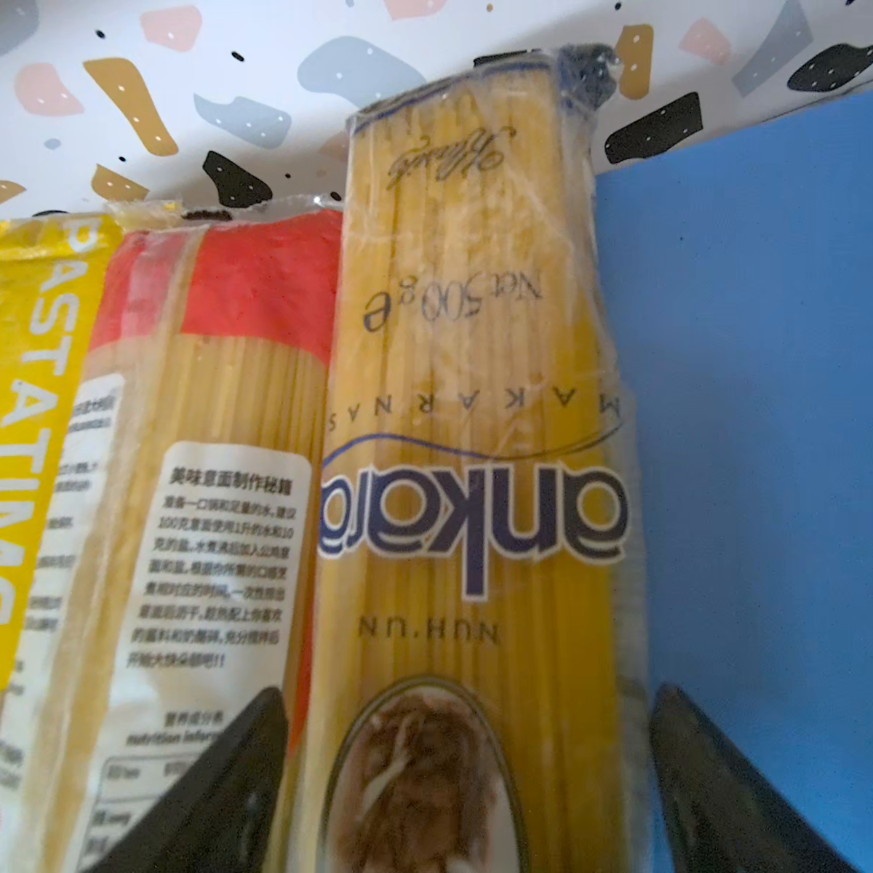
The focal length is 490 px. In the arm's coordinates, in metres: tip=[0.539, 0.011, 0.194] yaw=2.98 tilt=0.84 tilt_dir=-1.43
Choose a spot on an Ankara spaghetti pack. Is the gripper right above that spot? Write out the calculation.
Ankara spaghetti pack: at (461, 377)
Spot straight below the gripper: (463, 712)
Error right in the picture ≈ 0.003 m
Error up in the picture ≈ 0.061 m
Picture right, in the arm's axes = (cos(yaw), sin(yaw)) = (cos(2.98), sin(2.98)) = (-0.987, 0.161)
Picture up, in the arm's axes = (-sin(yaw), cos(yaw)) = (-0.161, -0.987)
Move = error right · picture right + error up · picture up = 0.003 · (-0.987, 0.161) + 0.061 · (-0.161, -0.987) = (-0.013, -0.060) m
New position = tip + move = (0.539, 0.011) + (-0.013, -0.060) = (0.526, -0.049) m
Length of the move = √((-0.013)² + (-0.060)²) = 0.061 m
Lined up (within 0.02 m)? 0.061 ≥ 0.02, so no
